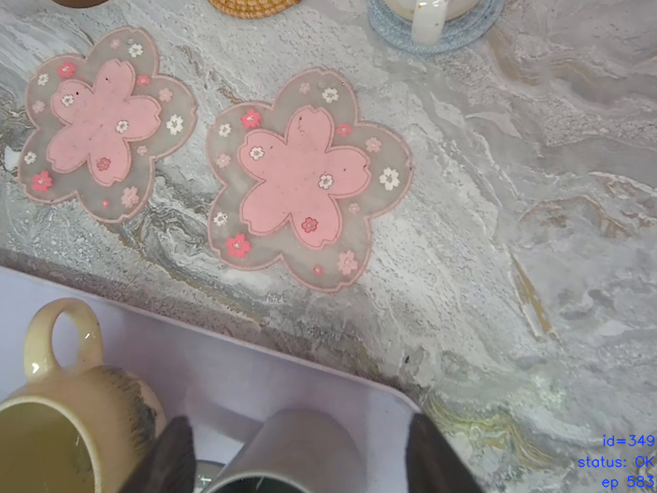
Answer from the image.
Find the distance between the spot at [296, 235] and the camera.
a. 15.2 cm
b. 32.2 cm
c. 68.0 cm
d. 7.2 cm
b.

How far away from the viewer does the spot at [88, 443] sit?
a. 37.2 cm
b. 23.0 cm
b.

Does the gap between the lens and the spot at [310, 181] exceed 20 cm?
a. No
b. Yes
b.

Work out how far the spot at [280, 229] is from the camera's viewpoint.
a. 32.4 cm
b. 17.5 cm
a.

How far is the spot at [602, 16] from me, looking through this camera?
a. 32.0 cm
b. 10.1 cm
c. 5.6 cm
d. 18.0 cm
a.

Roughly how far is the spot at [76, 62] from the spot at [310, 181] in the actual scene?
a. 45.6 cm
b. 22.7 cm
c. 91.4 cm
b.

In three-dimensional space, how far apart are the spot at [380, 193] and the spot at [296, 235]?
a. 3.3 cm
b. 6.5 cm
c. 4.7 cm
b.

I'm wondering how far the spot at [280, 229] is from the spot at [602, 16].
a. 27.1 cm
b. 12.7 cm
a.

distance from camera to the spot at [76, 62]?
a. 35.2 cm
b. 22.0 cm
a.

